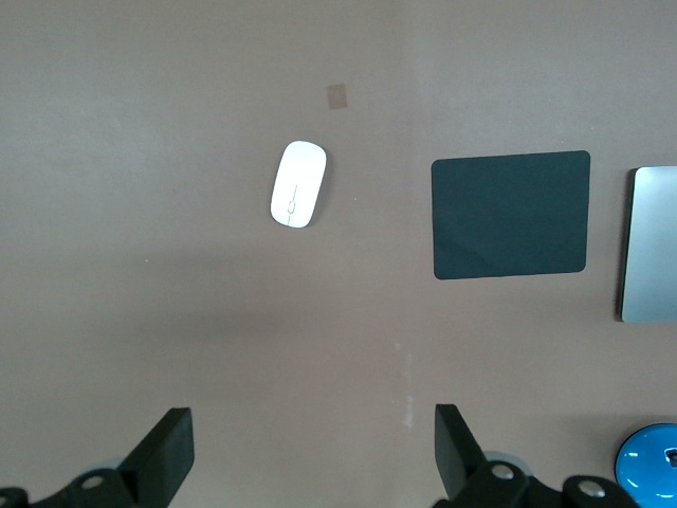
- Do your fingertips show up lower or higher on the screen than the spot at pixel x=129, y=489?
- higher
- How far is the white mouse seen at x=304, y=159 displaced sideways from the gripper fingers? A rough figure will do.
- left by 4 centimeters
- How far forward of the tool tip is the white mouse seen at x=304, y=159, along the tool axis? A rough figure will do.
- 38 centimeters
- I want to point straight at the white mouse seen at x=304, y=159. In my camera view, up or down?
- up
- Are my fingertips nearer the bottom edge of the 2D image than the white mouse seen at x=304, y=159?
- yes
